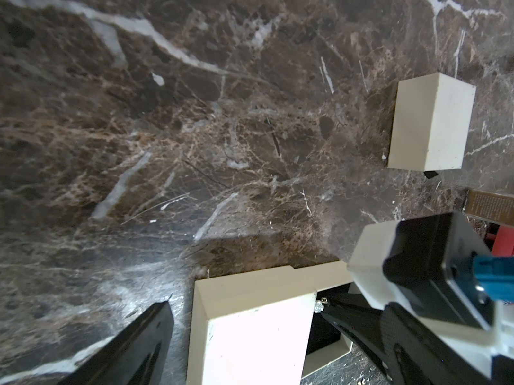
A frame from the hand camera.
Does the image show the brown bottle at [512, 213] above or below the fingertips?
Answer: above
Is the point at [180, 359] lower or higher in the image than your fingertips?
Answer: lower
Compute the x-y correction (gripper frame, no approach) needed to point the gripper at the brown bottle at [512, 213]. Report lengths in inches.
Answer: right by 13.3; down by 2.9
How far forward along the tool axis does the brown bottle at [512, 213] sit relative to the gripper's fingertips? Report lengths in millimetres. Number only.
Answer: 197
